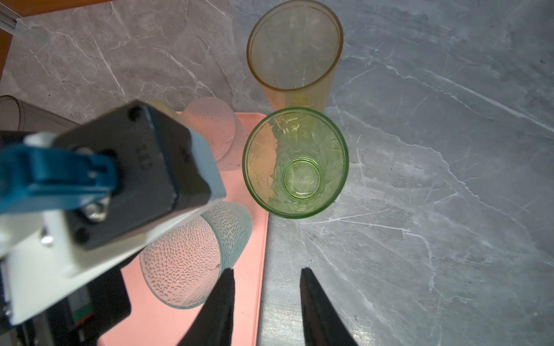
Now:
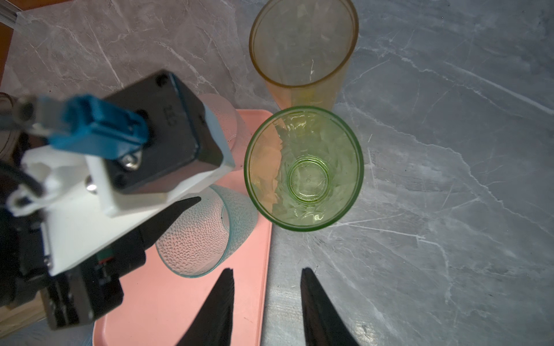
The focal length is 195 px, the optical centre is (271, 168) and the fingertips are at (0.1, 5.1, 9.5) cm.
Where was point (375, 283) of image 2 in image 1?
[365, 275]
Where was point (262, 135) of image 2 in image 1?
[258, 134]
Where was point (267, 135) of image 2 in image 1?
[263, 134]
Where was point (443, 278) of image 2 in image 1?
[427, 268]
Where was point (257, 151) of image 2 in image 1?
[254, 149]
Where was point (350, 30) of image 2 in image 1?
[336, 40]
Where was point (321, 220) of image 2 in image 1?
[311, 212]
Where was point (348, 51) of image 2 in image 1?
[334, 59]
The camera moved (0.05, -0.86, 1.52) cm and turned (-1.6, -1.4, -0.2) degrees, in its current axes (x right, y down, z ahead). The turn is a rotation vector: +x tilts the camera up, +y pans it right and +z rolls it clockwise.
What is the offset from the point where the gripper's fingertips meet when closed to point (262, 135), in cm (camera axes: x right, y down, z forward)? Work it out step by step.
Match in image 1: (258, 134)
Lens distortion: small
Corrected for the turn = (258, 134) rotated by (1.6, 1.4, 0.2) degrees = (263, 128)
Shift in y = 128 - 135 = -7 px, too small to triangulate
Depth ~ 15.0 cm
Right of the camera ~ -0.6 cm
Down from the camera ~ -2.4 cm
Offset = (right, down, depth) - fingertips = (-0.6, -2.4, 15.0) - (0.1, 5.1, 9.5) = (-0.7, -7.5, 5.5) cm
Between the fingers? no
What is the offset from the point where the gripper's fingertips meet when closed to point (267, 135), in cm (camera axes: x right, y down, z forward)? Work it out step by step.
Match in image 1: (263, 134)
Lens distortion: small
Corrected for the turn = (263, 134) rotated by (1.6, 1.4, 0.2) degrees = (268, 128)
Shift in y = 128 - 135 = -7 px, too small to triangulate
Depth ~ 15.5 cm
Right of the camera = (x - centre x) * depth / focal length = (267 - 271) * 15.5 / 195 = -0.3 cm
Down from the camera = (y - centre y) * depth / focal length = (135 - 168) * 15.5 / 195 = -2.6 cm
Offset = (right, down, depth) - fingertips = (-0.3, -2.6, 15.5) - (0.1, 5.1, 9.5) = (-0.4, -7.7, 6.0) cm
Between the fingers? no
